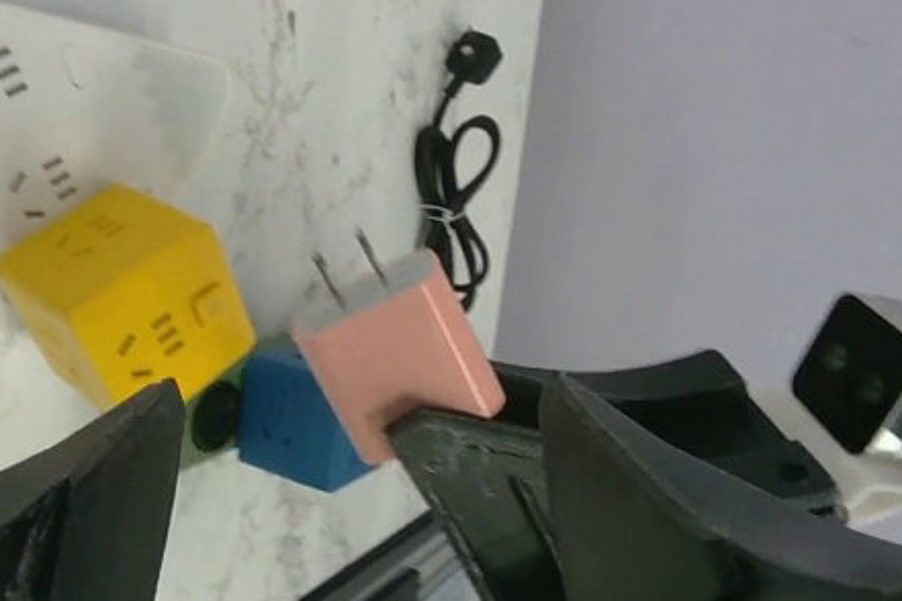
- If a waterline drawn on the image rose steadily from its bottom edge, which of the white socket strip or the yellow block at (121, 289) would it reach first?
- the yellow block
- Splitting the image down the middle and listing items per half, on which half's list, left or right, does the yellow block at (121, 289) not appear?
- right
- With x growing to the right, is centre_x minus the white socket strip's x less than zero?
- no
